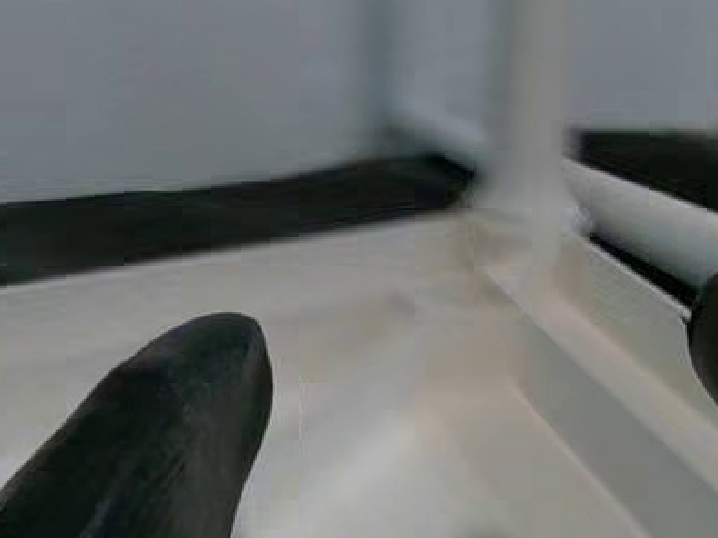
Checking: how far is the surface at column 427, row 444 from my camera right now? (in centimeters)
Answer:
About 25.0 cm.
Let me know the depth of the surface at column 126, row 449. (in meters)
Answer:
About 0.068 m.
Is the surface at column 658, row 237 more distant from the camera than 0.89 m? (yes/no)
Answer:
No.
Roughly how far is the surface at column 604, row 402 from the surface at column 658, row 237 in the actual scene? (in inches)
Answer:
About 5.7 in.
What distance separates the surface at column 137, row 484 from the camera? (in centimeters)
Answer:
About 6.6 cm.
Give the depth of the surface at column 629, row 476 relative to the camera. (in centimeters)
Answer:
About 22.6 cm.
